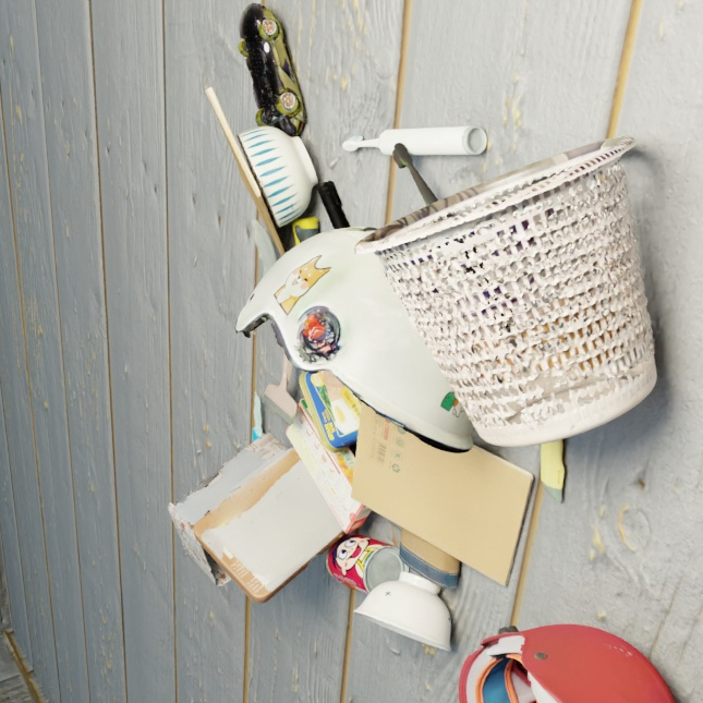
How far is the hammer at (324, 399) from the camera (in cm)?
123.3
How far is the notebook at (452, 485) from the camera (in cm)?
105.5
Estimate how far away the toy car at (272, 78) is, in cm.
117.3
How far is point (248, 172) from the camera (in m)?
1.194
